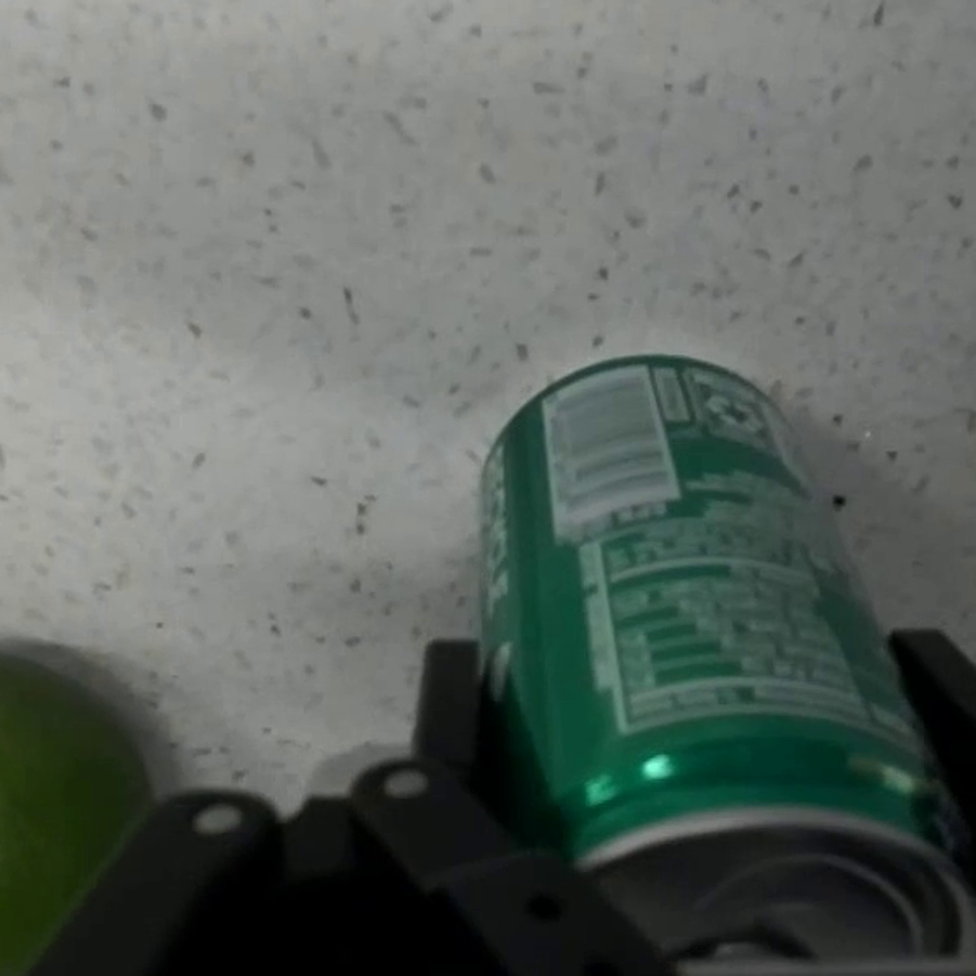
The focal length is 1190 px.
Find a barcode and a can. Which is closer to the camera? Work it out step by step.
Barcode: pixel (604, 428), depth ≈ 17.5 cm
Can: pixel (711, 766), depth ≈ 12.4 cm
Comparison: 12.4 < 17.5
Closer: can
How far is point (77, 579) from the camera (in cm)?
22.9
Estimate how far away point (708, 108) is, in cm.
17.6
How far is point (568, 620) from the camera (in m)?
0.15
